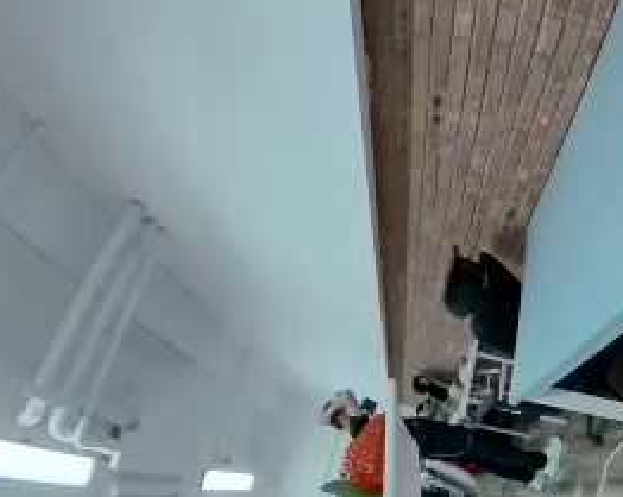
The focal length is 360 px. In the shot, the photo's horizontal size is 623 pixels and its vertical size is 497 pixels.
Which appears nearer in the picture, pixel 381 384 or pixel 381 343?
pixel 381 343

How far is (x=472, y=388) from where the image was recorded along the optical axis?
6.850 feet

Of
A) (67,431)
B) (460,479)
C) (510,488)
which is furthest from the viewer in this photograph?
(510,488)

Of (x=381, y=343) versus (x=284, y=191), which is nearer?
(x=284, y=191)

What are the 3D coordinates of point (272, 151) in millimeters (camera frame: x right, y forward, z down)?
(-153, 1457, -376)

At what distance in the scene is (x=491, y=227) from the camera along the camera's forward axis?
148.6 centimetres

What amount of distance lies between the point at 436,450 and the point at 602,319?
6.088ft

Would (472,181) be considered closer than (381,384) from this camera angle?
Yes

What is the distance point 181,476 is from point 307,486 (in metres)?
2.180

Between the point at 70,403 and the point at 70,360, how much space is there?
0.700 feet

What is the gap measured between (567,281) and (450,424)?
1.691m

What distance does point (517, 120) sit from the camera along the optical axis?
42.55 inches

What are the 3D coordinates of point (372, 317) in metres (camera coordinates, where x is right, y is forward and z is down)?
(0.391, 2.314, 0.443)

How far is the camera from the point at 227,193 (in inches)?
69.94

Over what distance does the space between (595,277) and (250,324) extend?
2.942 m

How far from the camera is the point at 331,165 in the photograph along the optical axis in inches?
55.26

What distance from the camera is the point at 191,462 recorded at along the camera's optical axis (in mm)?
2957

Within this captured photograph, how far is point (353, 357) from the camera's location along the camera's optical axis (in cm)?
309.8

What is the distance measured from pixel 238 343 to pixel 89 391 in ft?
6.806

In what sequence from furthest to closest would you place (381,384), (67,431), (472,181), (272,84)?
(381,384) > (67,431) > (472,181) > (272,84)

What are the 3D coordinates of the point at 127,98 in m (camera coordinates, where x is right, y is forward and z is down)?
(-0.745, 1.470, -0.626)

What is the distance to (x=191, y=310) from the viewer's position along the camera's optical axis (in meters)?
3.072

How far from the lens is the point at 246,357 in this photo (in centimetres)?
387.8
